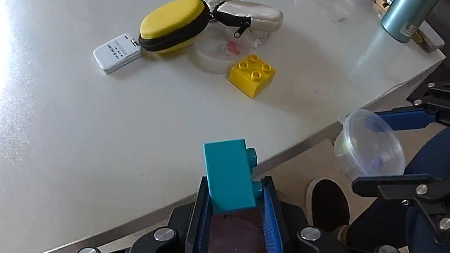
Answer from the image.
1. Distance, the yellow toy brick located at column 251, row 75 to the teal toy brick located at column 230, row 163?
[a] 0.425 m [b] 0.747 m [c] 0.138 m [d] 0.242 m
c
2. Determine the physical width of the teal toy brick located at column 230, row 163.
0.020 m
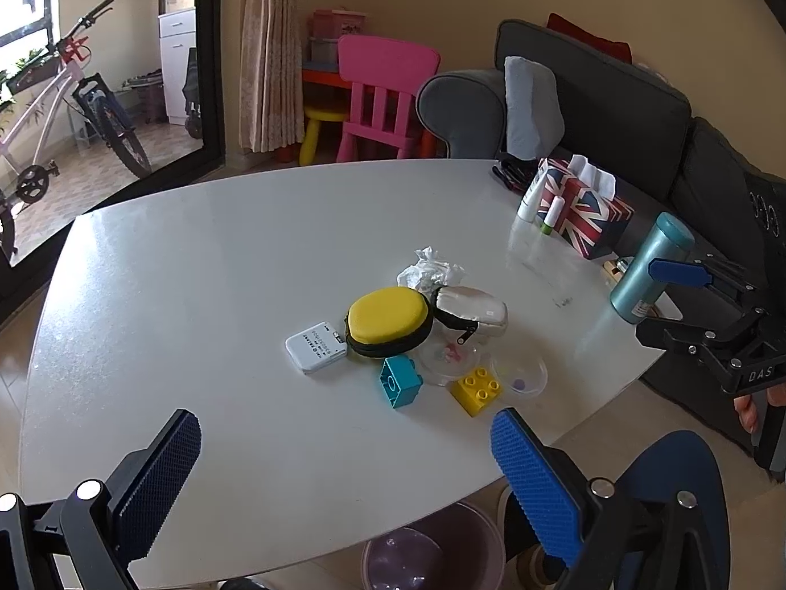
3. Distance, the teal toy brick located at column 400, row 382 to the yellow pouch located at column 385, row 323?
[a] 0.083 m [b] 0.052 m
b
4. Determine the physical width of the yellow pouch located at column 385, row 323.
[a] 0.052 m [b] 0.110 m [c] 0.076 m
c
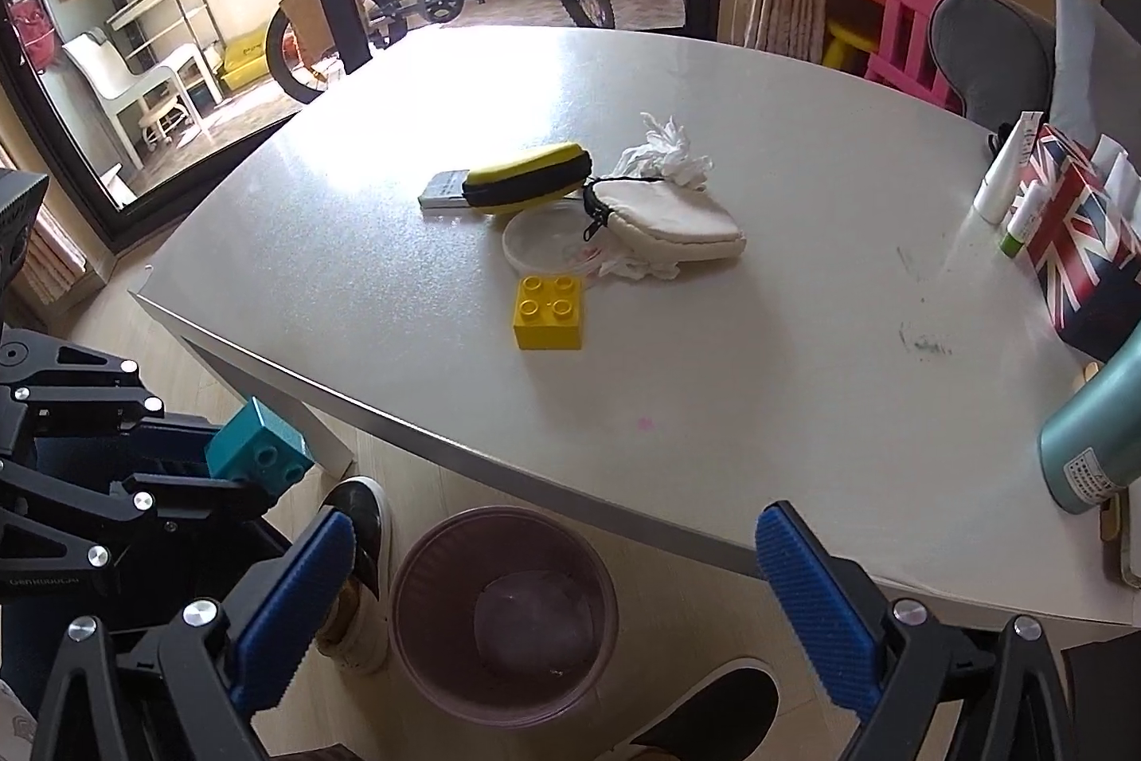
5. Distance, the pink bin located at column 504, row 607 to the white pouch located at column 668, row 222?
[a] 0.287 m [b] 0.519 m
b
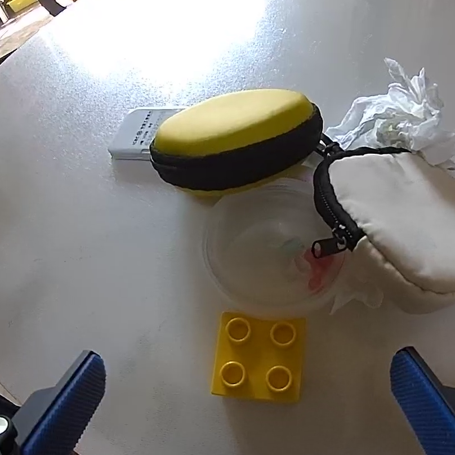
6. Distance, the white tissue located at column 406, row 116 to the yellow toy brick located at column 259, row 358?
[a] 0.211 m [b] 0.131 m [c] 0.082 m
b
